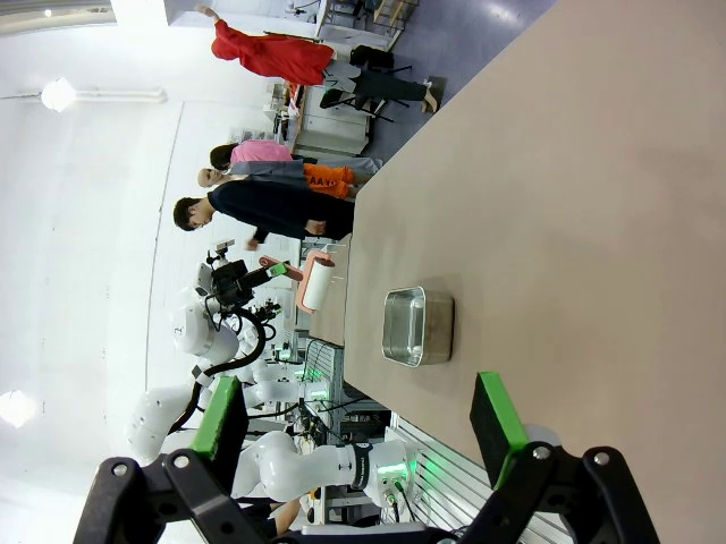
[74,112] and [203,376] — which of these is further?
[74,112]

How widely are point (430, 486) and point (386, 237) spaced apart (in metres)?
0.623

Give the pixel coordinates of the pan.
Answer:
(419, 328)

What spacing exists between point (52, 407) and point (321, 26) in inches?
217.83

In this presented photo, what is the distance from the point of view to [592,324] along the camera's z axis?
1.181 ft

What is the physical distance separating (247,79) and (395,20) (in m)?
1.978

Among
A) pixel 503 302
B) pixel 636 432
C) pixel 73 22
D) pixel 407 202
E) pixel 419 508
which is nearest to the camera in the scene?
pixel 636 432

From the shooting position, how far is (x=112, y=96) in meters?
4.499

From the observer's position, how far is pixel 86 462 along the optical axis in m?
3.995

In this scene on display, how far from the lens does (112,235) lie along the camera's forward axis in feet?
14.583

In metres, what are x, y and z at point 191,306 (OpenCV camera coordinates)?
(-0.375, 0.058, 0.840)

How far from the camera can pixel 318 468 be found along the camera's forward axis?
0.961 m

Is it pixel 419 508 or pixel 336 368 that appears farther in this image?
pixel 336 368

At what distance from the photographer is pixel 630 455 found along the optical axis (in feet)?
0.937

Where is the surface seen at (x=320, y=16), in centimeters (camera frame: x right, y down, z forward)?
(-44.8, -270.1, 362.0)

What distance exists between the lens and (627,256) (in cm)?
32.4

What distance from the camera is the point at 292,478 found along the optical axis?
0.905 meters

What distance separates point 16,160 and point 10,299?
6.297 ft
